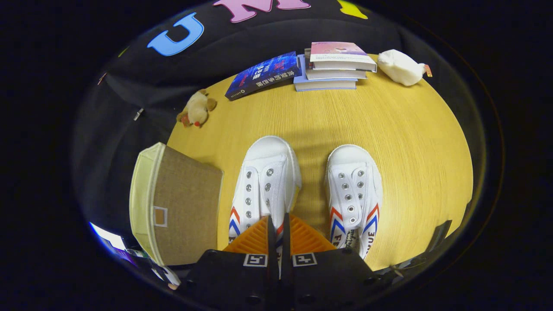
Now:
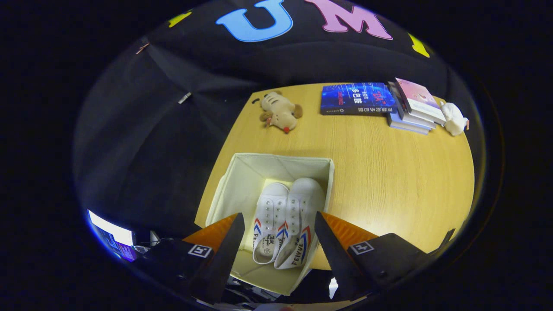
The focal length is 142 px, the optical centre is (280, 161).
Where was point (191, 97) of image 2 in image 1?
[143, 112]
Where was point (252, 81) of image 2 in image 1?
[190, 86]
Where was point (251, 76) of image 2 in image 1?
[187, 81]
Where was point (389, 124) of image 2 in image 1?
[295, 89]
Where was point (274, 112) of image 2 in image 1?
[188, 111]
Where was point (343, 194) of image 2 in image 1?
[234, 176]
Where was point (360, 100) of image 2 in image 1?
[259, 75]
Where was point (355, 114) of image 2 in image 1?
[258, 90]
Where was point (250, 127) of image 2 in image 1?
[181, 128]
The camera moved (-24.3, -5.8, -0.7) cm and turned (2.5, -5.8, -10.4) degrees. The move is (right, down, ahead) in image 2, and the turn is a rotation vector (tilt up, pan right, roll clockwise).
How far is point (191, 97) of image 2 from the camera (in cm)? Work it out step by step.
Match in image 1: (143, 112)
Lens distortion: too large to triangulate
Depth ≈ 75.9 cm
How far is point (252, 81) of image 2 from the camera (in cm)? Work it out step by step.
Match in image 1: (190, 86)
Lens distortion: too large to triangulate
Depth ≈ 72.8 cm
